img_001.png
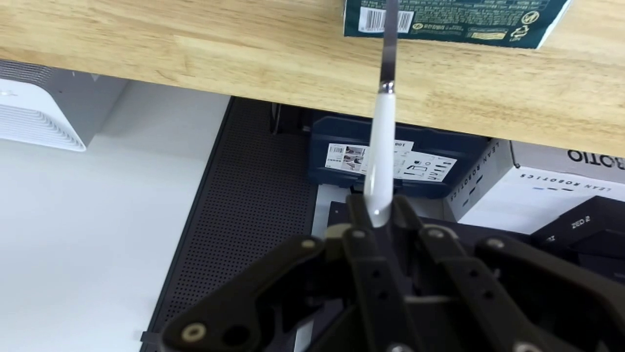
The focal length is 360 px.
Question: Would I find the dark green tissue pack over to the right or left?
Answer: Right.

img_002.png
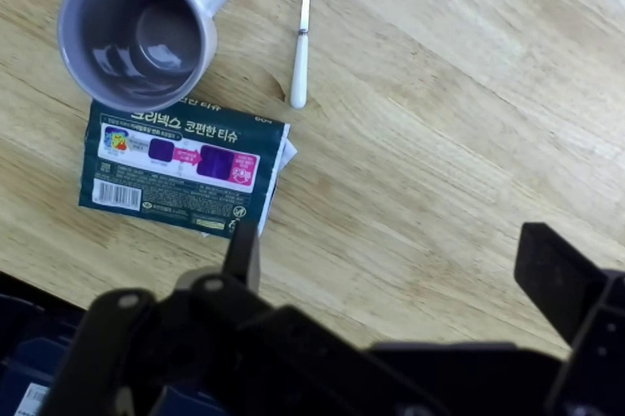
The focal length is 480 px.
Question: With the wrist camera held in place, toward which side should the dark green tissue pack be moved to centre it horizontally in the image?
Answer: Right.

